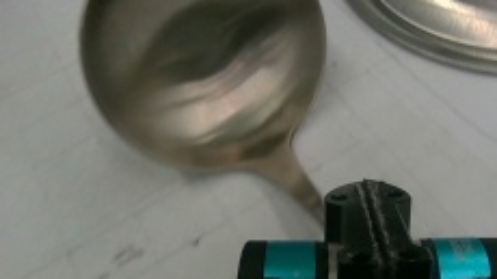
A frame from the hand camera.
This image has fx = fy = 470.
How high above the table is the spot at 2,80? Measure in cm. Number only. 0.0
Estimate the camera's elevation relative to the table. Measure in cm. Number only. 12.5
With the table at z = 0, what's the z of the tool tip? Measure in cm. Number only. 2.3
